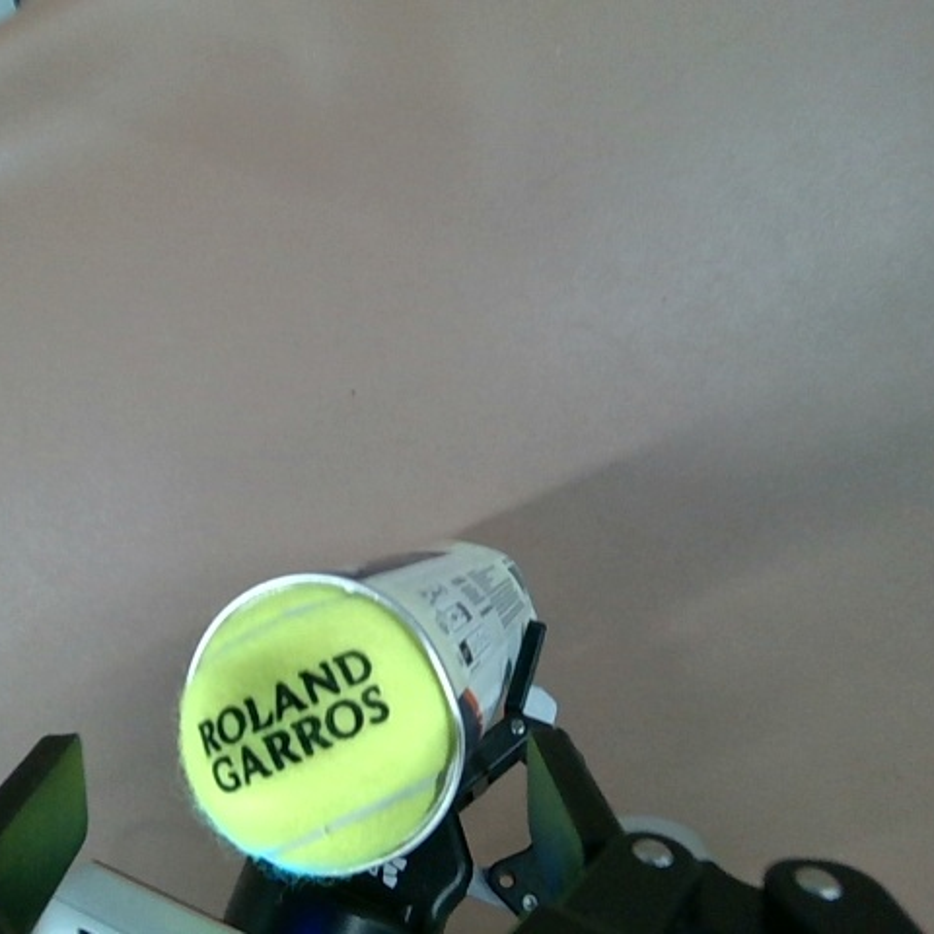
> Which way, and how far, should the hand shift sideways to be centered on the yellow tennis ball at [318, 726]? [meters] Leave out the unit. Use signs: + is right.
+0.003
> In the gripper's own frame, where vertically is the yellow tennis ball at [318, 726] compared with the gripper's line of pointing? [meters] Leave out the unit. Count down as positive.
-0.007
